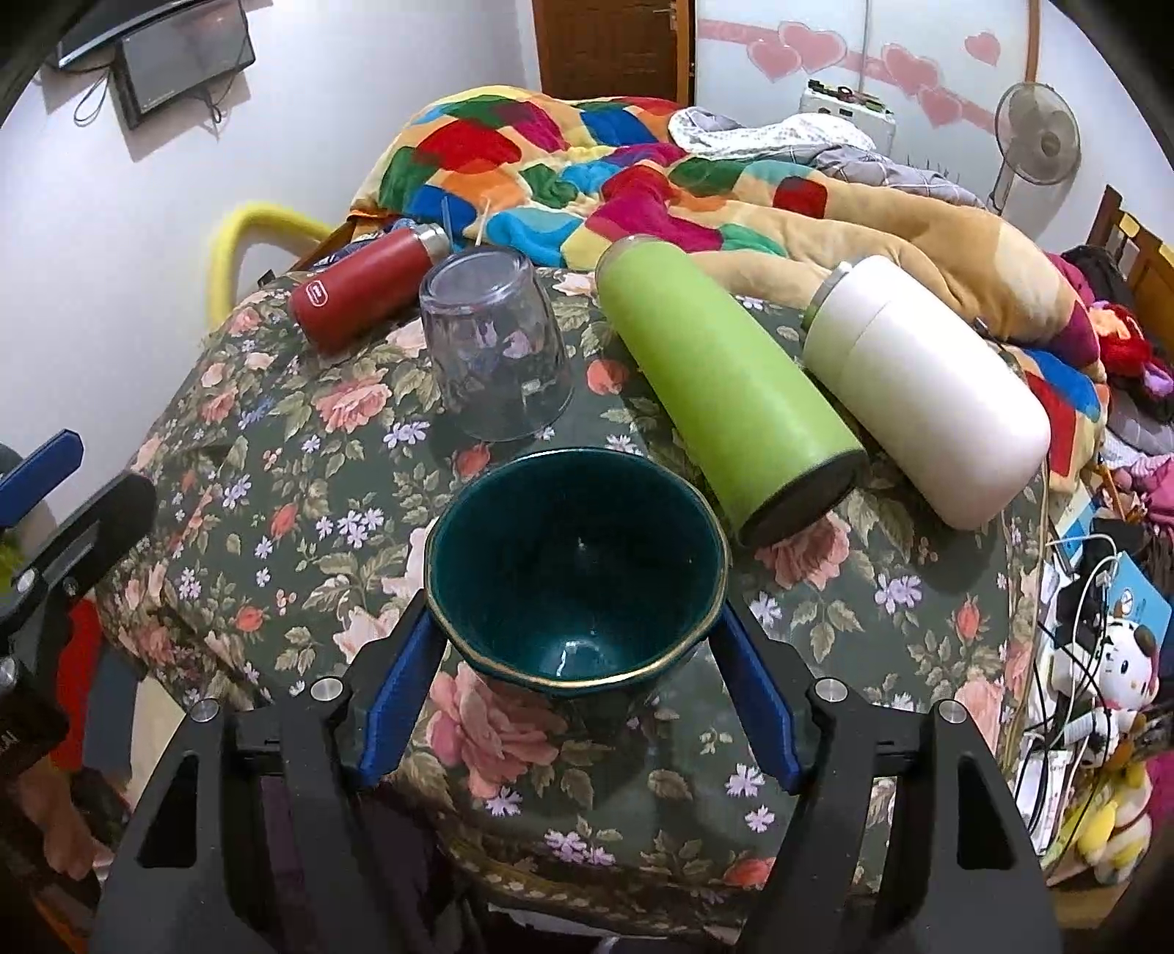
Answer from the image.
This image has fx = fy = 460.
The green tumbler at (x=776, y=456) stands 6.2 centimetres high.
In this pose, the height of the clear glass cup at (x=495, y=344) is 8.1 centimetres.
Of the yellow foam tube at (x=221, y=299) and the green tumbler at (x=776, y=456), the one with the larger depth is the yellow foam tube.
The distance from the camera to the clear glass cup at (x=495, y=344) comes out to 19.0 centimetres.
